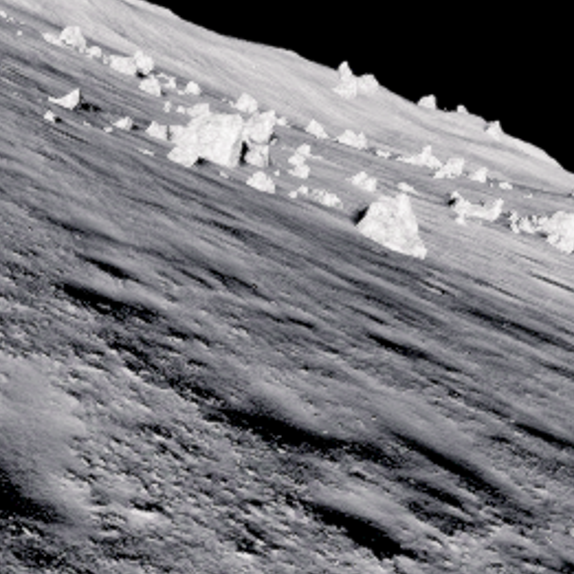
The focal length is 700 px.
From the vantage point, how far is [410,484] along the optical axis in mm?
5261

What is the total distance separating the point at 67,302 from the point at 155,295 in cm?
125

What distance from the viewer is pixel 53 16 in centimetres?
7245

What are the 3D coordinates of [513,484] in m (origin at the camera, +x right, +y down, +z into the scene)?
(1.96, 1.76, 6.14)

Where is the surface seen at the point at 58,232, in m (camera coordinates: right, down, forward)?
(-2.55, -0.58, 7.75)

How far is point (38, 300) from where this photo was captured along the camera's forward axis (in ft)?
18.7

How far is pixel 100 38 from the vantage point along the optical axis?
72.0 m

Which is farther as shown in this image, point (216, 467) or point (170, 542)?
point (216, 467)

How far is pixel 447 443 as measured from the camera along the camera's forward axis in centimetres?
645

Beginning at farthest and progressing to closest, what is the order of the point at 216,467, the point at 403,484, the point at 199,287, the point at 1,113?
1. the point at 1,113
2. the point at 199,287
3. the point at 403,484
4. the point at 216,467

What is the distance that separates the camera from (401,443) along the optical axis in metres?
5.99

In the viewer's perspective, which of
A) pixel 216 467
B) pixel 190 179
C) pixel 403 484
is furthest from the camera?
pixel 190 179

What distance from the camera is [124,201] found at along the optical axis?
34.8 feet

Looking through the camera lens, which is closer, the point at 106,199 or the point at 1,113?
the point at 106,199

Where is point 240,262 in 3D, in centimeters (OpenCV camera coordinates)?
(-68, -29, 988)

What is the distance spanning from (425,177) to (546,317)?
24.2 meters

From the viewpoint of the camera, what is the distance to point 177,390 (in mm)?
5154

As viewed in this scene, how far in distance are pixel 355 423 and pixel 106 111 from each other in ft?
56.2

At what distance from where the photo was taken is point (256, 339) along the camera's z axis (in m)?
7.02

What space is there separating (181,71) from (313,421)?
75896 mm

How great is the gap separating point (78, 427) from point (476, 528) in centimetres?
292

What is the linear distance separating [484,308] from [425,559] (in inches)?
417

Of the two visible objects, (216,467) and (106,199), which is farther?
(106,199)
